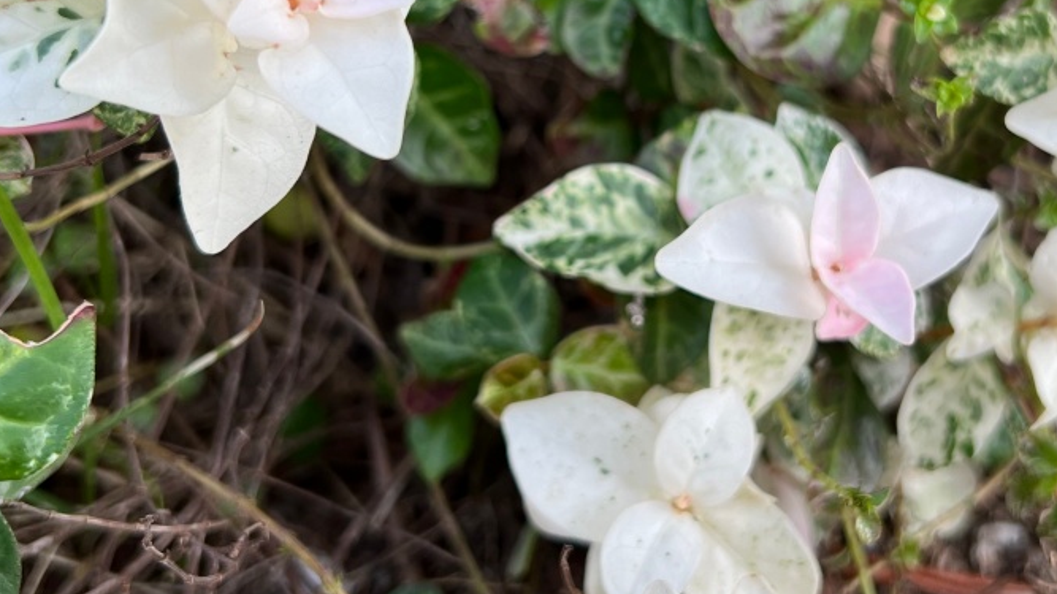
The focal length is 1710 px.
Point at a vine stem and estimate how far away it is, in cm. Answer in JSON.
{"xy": [379, 230], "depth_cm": 28.4}
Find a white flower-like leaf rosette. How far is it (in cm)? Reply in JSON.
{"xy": [248, 10], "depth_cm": 19.0}
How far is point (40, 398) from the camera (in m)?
0.195
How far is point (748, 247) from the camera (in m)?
0.229
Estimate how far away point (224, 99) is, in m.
0.199
